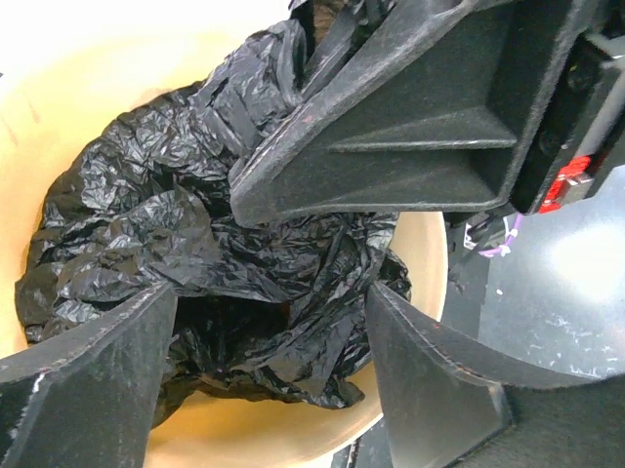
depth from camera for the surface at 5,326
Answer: 191 millimeters.
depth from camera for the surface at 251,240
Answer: 183 millimeters.
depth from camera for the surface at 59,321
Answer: 177 millimeters.
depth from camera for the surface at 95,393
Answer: 81 millimeters.
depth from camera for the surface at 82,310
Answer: 175 millimeters.
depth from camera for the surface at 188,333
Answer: 179 millimeters.
